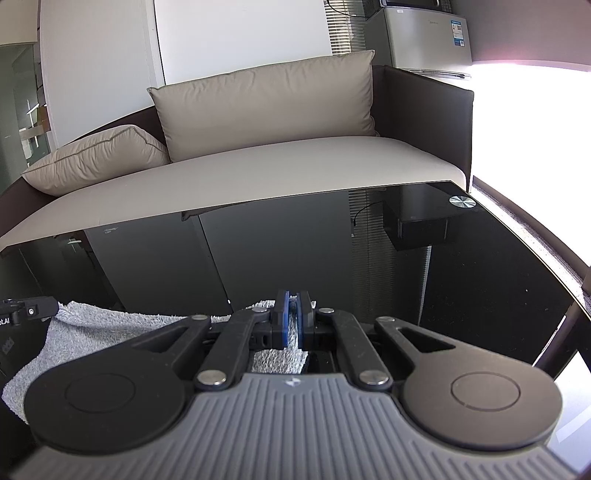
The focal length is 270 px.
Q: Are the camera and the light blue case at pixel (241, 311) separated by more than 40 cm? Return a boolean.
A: no light blue case in view
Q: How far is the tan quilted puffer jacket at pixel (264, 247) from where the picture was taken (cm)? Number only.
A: tan quilted puffer jacket not found
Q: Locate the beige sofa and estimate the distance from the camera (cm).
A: (296, 163), 85.1 cm
